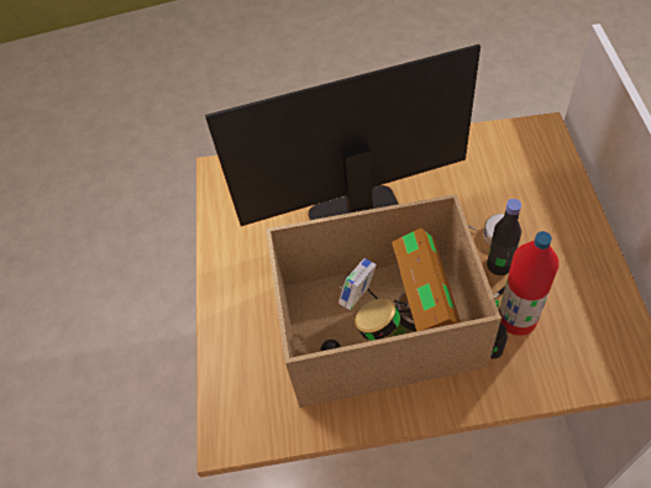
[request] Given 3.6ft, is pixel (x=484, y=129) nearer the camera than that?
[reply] no
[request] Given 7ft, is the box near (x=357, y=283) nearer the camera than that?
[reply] yes
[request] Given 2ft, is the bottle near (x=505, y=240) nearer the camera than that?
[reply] no
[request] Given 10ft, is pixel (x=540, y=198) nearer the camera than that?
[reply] yes
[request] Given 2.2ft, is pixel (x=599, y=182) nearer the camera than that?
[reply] no
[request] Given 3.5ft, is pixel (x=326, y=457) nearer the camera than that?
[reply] no
